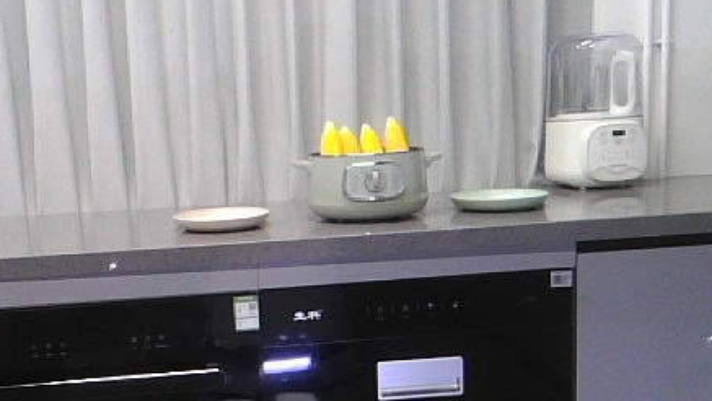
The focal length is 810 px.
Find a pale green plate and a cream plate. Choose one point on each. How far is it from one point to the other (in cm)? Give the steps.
Pale green plate: at (497, 198), depth ≈ 164.7 cm
Cream plate: at (220, 215), depth ≈ 169.6 cm
Difference in the image plane ≈ 56.4 cm
Depth difference = 169.6 - 164.7 = 4.9 cm
Total distance = sqrt(difference in the image plane^2 + depth difference^2) = sqrt(56.4^2 + 4.9^2) = 56.6 cm
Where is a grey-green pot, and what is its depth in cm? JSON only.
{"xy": [370, 185], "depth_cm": 152.8}
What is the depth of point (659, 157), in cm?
210.2
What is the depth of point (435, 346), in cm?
149.9
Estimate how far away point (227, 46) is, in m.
1.99
